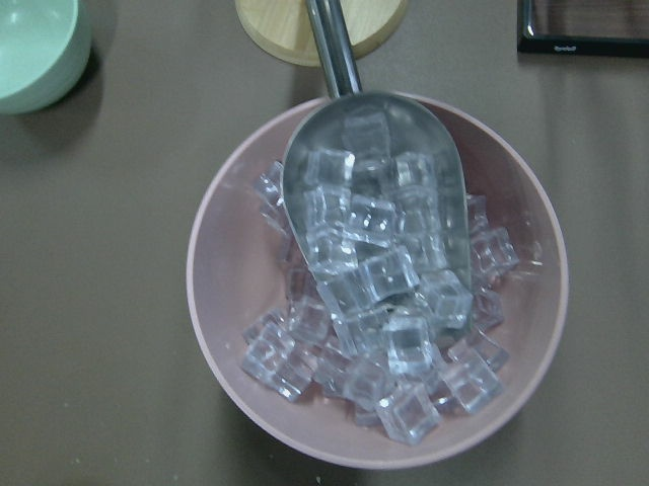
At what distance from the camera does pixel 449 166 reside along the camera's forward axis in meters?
0.25

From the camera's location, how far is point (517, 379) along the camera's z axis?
23.9 cm

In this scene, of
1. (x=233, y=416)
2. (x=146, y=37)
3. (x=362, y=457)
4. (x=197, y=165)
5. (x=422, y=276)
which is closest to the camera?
(x=362, y=457)

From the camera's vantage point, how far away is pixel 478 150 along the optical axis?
27.2 cm

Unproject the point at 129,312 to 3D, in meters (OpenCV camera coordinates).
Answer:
(-0.148, 0.053, 0.352)

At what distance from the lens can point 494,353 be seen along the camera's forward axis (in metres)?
0.26

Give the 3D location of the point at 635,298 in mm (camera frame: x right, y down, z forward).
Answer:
(214, 39, 324)

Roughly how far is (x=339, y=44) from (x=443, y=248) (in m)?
0.12

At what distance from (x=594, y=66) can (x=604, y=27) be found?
3.1 centimetres

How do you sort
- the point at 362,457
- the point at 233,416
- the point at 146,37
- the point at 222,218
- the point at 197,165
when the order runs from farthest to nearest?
the point at 146,37
the point at 197,165
the point at 233,416
the point at 222,218
the point at 362,457

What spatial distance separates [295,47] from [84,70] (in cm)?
18.5

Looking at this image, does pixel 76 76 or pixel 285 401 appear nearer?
pixel 285 401

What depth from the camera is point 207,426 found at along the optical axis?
32.9 cm

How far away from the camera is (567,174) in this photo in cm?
34.7

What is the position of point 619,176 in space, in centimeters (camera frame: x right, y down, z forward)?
(21.5, -4.8, 34.3)

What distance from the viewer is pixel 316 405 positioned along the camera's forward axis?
282 mm

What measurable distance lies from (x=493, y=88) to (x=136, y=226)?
30.0 centimetres

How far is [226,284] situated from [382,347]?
0.338 ft

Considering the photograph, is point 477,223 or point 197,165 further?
point 197,165

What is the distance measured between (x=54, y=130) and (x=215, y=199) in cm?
21.9

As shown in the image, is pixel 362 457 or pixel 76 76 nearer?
pixel 362 457

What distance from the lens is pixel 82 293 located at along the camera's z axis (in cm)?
35.9

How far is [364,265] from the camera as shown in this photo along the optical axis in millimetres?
252
